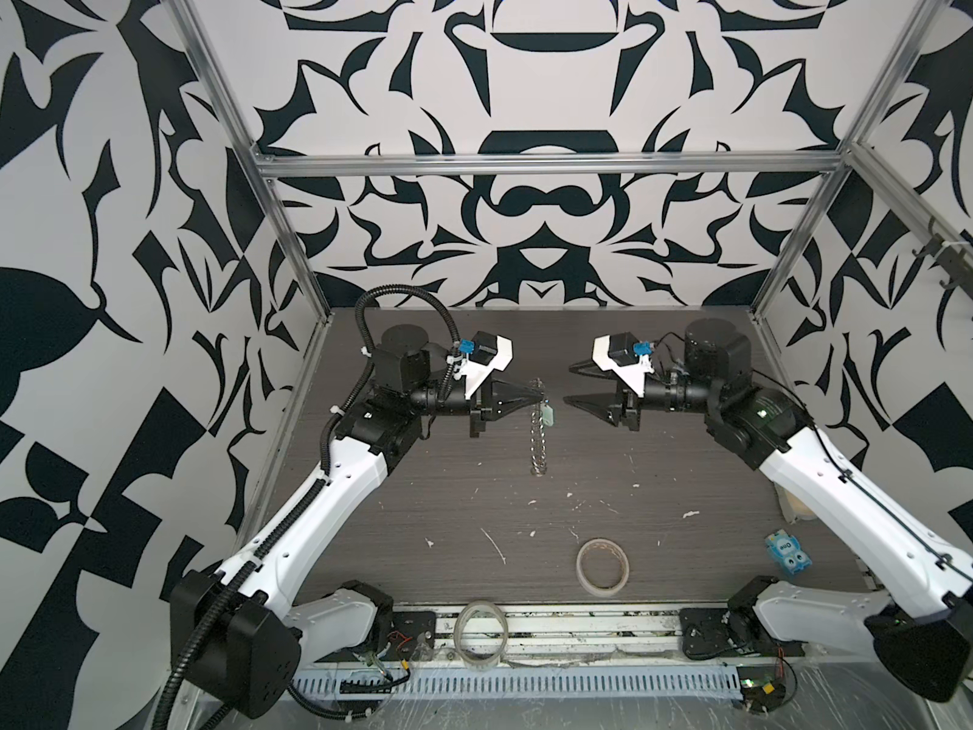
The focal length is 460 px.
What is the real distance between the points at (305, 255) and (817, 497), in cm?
113.8
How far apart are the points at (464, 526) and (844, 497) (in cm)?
62.8
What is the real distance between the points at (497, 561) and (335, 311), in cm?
79.0
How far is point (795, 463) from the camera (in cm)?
47.2
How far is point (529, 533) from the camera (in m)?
0.86
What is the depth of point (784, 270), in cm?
115.1
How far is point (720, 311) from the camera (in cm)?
124.9
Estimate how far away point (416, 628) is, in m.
0.76
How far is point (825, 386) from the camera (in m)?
1.02
